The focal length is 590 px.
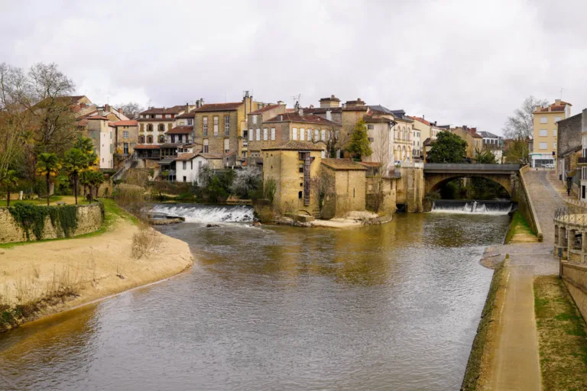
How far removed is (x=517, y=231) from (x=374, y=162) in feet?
89.6

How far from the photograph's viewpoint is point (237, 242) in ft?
129

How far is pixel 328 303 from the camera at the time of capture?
79.9ft

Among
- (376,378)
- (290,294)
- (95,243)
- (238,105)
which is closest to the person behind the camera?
(376,378)

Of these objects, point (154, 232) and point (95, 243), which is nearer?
point (95, 243)

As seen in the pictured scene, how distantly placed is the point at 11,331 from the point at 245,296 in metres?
9.17

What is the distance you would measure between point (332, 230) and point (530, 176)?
22105mm

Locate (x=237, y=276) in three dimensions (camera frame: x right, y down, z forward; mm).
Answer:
(-2755, 3991, 29016)

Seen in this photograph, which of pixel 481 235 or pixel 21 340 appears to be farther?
pixel 481 235

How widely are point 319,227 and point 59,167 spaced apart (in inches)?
788

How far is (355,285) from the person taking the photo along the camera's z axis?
89.8ft

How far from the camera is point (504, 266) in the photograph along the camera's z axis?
27219 mm

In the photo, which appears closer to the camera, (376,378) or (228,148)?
(376,378)

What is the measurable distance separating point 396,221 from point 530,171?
16.9 m

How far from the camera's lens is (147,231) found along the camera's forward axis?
35688 mm

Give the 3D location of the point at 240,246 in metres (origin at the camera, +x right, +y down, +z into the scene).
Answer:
(-3.40, 3.26, 37.91)

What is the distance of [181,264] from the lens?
3070 centimetres

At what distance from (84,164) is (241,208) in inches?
770

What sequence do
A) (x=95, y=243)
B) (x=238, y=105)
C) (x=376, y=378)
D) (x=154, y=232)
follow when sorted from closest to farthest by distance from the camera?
(x=376, y=378) → (x=95, y=243) → (x=154, y=232) → (x=238, y=105)

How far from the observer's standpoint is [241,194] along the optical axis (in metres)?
61.1

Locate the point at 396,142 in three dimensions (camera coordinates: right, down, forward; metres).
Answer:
(12.42, -6.42, 71.50)

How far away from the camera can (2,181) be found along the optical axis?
117ft

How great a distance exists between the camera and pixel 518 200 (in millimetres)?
54531
